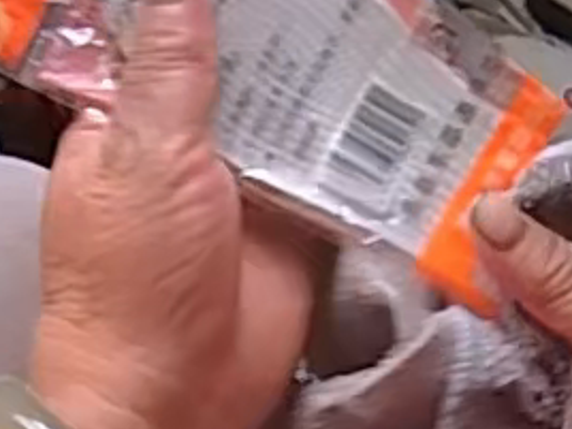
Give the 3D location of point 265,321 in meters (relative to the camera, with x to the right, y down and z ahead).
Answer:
(-0.005, 0.028, 0.314)

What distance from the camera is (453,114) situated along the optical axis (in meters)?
0.321

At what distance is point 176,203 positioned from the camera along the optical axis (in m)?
0.284

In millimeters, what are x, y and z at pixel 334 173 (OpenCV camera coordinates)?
(13, -11, 318)

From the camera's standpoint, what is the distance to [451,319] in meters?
0.303

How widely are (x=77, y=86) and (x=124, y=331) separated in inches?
2.64

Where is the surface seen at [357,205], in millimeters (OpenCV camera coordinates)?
(19, -2, 317)

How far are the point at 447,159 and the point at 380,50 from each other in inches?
1.33

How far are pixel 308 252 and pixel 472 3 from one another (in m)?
0.522

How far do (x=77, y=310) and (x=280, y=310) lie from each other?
5.7 cm

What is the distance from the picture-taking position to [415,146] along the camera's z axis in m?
0.320

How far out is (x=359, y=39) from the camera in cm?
31.9

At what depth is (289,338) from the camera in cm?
31.9

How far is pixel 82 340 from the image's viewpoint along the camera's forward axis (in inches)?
11.35

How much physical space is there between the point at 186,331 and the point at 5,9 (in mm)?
96

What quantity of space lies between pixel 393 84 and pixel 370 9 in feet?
0.068

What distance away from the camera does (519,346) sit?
309 millimetres

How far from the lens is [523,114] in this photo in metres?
0.323
